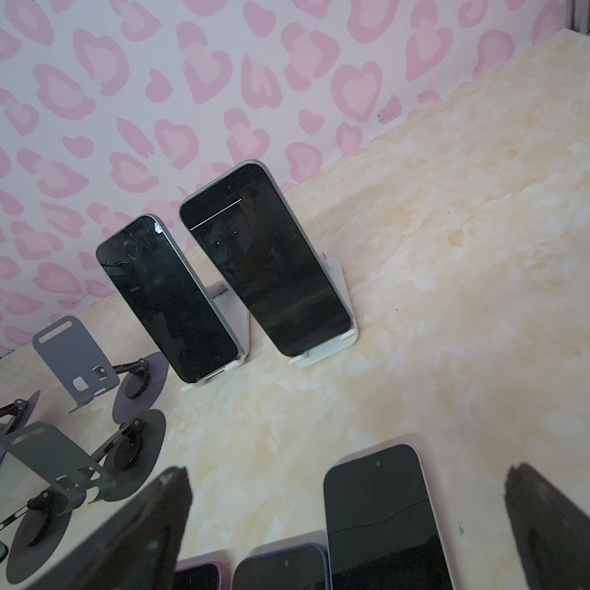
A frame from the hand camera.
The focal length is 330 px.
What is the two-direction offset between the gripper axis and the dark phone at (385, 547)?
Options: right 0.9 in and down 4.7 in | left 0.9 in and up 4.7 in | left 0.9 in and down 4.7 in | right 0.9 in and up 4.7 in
right 0.9 in and down 4.7 in
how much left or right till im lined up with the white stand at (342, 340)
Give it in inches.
left 0.1 in
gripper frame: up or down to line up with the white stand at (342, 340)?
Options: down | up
down
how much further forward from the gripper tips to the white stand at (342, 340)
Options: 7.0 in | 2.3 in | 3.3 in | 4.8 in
7.0 in
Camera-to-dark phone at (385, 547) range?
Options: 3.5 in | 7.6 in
7.6 in
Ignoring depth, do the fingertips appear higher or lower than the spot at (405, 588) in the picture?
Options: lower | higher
higher
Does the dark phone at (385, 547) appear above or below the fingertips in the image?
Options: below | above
below
